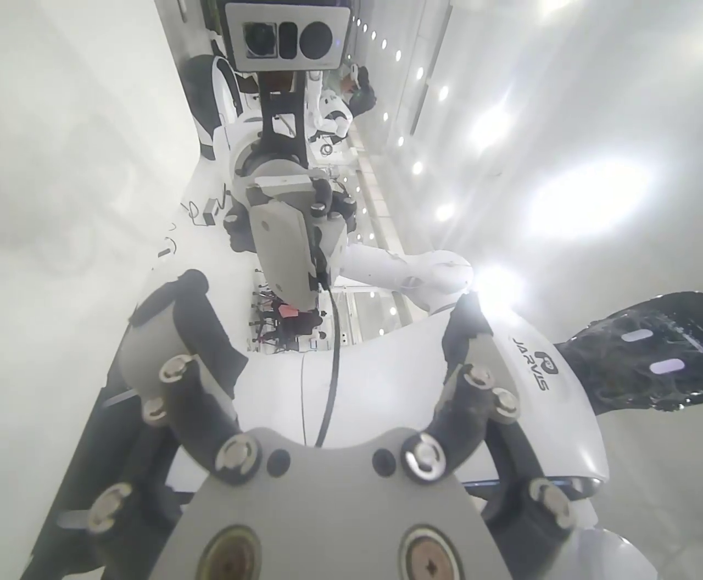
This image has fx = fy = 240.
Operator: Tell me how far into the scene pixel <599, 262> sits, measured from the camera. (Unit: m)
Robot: That's 3.07 m.
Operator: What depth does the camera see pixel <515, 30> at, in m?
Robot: Pixel <515, 30> sits about 3.59 m away.
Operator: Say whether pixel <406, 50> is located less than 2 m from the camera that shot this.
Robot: nope
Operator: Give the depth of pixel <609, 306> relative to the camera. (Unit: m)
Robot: 2.99 m.
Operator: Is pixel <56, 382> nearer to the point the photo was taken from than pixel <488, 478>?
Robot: yep
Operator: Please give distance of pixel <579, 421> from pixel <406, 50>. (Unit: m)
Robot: Around 7.05 m.
